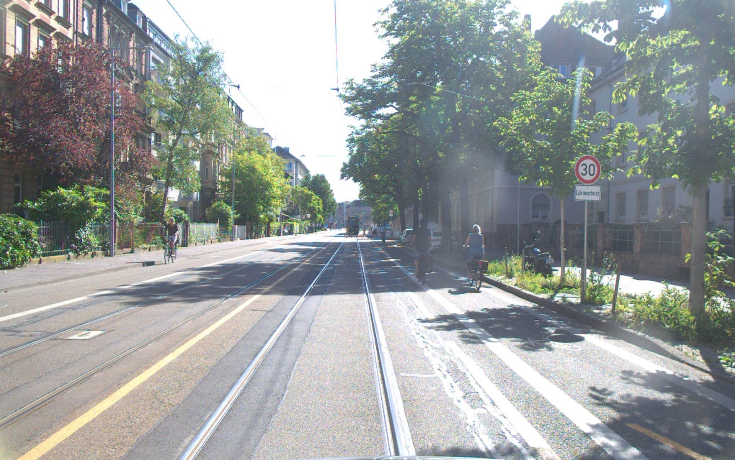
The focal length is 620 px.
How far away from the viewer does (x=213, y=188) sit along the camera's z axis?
68269 mm

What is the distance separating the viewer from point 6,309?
436 inches

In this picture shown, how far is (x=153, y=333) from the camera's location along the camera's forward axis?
28.7 feet

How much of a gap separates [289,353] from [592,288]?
35.2 ft

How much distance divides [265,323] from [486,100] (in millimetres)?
21486

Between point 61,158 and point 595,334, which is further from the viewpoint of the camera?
point 61,158

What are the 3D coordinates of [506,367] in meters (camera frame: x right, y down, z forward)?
(1.52, 1.53, 7.07)

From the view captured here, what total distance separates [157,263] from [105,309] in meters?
14.7

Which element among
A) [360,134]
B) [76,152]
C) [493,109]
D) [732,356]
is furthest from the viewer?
[360,134]

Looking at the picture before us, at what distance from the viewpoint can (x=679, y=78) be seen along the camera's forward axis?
32.7 ft

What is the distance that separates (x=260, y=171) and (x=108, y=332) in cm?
5756

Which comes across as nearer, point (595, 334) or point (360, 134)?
point (595, 334)

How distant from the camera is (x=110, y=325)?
9.41 meters

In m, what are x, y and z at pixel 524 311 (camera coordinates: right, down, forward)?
(2.96, 1.59, 12.08)

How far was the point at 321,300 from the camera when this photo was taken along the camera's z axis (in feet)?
42.9

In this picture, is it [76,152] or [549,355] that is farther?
[76,152]

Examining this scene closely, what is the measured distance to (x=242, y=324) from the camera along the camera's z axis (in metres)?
9.65

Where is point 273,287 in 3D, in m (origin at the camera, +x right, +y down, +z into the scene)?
(-2.51, 1.46, 15.44)

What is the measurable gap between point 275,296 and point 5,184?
876 inches

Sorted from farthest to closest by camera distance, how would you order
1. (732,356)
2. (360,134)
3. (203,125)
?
(360,134) → (203,125) → (732,356)

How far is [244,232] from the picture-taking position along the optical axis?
61.6 meters

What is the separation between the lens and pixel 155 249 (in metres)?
33.1

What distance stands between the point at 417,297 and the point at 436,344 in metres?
5.49
